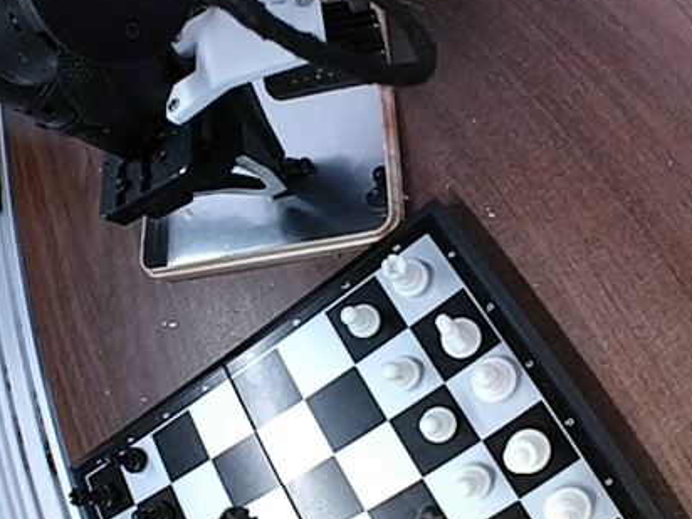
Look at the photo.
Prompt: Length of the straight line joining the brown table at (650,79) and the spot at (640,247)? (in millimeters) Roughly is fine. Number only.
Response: 93

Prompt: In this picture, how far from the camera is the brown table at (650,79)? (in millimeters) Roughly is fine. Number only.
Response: 263

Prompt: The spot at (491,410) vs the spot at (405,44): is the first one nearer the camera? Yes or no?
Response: Yes.

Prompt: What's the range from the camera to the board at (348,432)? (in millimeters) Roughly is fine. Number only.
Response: 262

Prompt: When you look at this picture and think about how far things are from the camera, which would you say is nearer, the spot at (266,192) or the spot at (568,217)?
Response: spot at (568,217)

